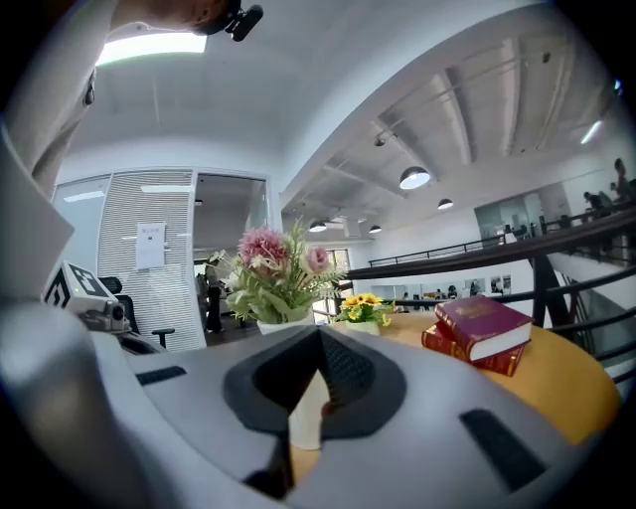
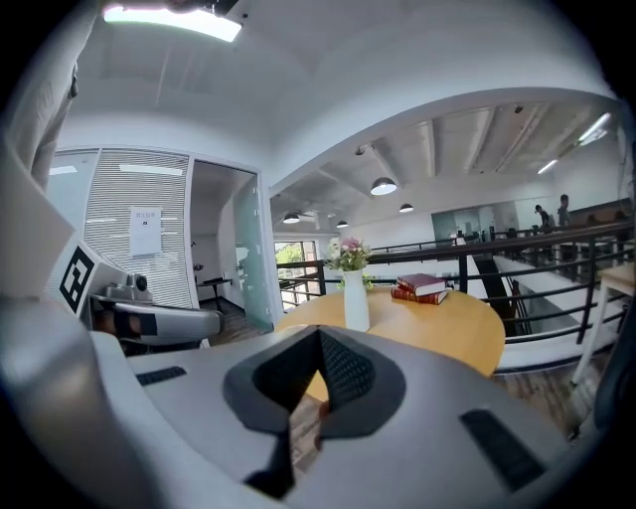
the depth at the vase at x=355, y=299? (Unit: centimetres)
50 centimeters.

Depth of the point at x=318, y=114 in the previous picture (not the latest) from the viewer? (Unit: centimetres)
119 centimeters.

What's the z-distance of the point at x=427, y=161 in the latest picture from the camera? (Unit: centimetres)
360 centimeters.

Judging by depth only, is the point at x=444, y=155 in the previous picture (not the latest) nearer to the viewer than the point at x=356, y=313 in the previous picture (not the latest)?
No.

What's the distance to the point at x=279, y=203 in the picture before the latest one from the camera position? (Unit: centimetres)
188 centimeters.

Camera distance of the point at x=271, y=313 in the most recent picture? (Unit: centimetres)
185 centimeters.

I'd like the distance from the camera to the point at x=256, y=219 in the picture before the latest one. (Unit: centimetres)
223 centimeters.

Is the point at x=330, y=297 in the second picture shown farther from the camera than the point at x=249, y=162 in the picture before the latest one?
No.

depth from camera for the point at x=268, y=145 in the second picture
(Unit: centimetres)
202 centimeters.

